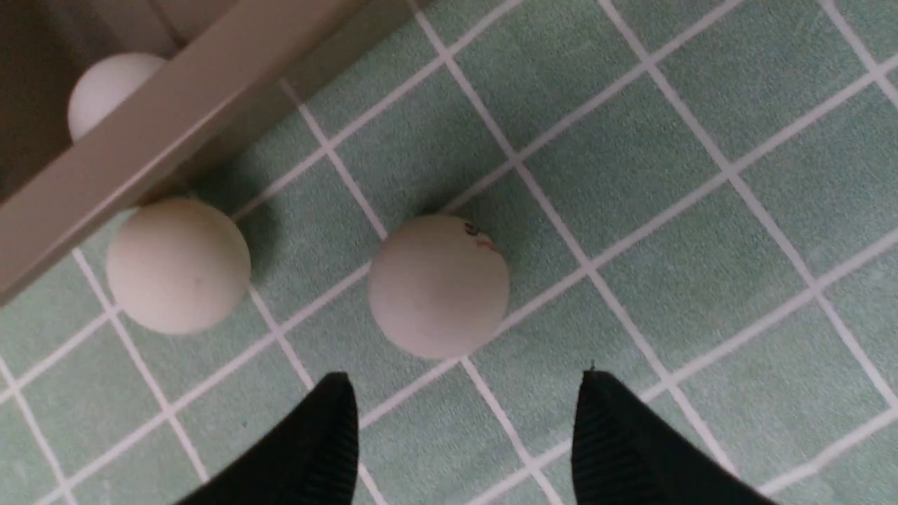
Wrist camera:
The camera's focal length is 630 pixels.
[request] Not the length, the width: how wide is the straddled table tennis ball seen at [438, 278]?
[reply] ~0.038 metres
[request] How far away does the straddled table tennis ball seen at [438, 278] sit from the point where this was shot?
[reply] ~0.163 metres
